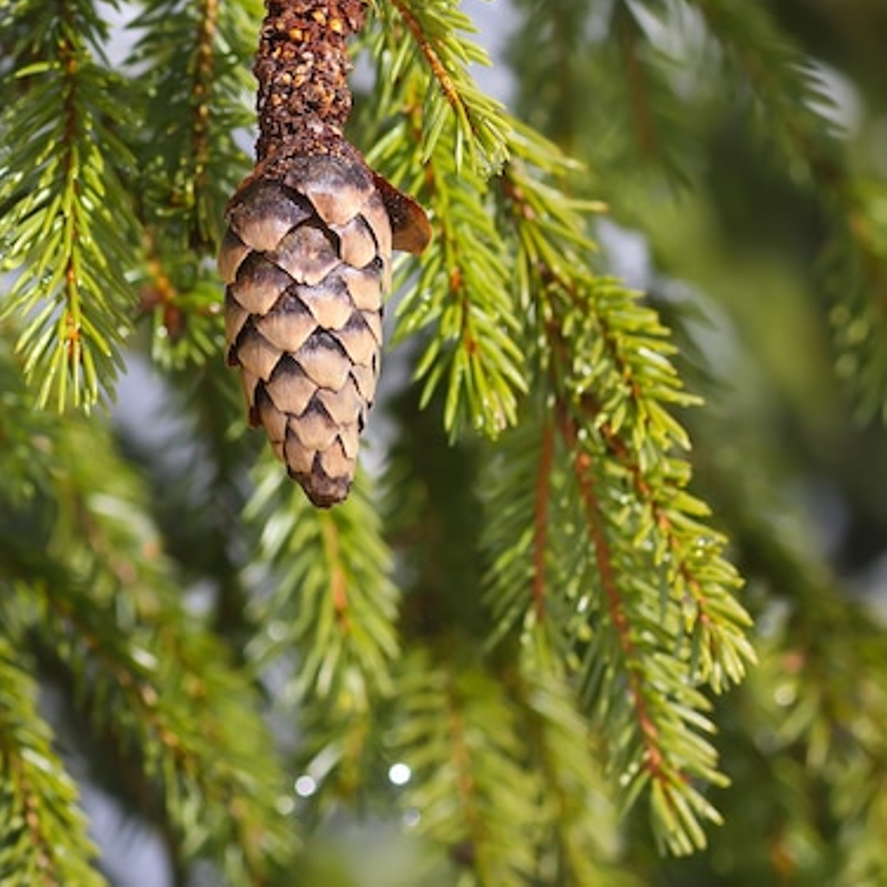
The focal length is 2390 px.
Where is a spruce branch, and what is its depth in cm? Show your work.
Pixel: (616, 520)
Edges: (539, 145), (687, 845)
Size in pixels = √((687 − 539)² + (845 − 145)²) = 715 px
True size ≈ 14.8 cm
Distance from the camera = focal length × true size / size in pixels = 2390 × 14.8 / 715 = 49.5 cm
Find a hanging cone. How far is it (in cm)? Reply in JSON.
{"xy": [312, 218], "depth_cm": 42.6}
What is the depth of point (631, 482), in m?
0.488
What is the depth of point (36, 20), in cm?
49.6
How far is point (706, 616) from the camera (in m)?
0.471
